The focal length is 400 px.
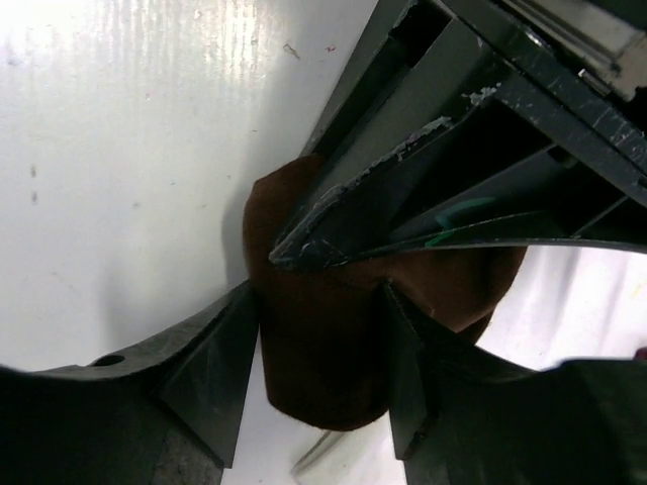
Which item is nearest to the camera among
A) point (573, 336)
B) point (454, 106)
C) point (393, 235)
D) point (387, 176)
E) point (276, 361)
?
point (454, 106)

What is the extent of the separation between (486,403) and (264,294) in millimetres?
99

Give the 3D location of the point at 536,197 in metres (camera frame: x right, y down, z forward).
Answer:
(0.056, -0.012, 0.108)

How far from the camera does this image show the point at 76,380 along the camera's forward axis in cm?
4.5

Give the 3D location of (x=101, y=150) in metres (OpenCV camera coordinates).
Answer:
(-0.070, -0.027, 0.119)

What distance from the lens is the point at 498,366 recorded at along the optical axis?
7.2cm

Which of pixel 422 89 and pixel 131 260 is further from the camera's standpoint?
pixel 131 260

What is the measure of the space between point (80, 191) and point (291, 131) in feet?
0.230

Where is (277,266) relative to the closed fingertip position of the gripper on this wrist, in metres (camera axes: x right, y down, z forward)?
(-0.011, -0.010, -0.025)

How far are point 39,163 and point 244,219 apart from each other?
6.1 centimetres

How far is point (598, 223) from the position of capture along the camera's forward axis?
10.9 centimetres

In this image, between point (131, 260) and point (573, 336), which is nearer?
point (131, 260)

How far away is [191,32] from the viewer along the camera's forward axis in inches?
4.77

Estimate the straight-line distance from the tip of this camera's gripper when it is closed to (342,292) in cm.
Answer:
1.9

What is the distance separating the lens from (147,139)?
124mm

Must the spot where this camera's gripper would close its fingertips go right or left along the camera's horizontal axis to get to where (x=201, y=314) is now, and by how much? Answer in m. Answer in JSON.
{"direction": "left", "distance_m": 0.030}

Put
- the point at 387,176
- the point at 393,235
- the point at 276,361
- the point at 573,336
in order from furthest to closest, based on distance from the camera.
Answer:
the point at 573,336 → the point at 276,361 → the point at 393,235 → the point at 387,176

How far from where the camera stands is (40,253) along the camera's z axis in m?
0.120

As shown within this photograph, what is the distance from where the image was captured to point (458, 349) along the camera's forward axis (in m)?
0.085

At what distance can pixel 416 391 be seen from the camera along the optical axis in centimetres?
8.0

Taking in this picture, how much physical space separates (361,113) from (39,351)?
0.125 meters

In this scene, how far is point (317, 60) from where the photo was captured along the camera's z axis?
0.139 m

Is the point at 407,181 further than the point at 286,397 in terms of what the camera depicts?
No

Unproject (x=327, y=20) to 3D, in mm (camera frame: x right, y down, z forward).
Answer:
(-2, -76, 137)

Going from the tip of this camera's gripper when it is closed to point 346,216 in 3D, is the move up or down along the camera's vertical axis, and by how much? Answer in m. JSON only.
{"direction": "up", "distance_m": 0.025}

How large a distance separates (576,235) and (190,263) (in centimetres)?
12.1

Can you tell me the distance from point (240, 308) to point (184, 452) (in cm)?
4.7
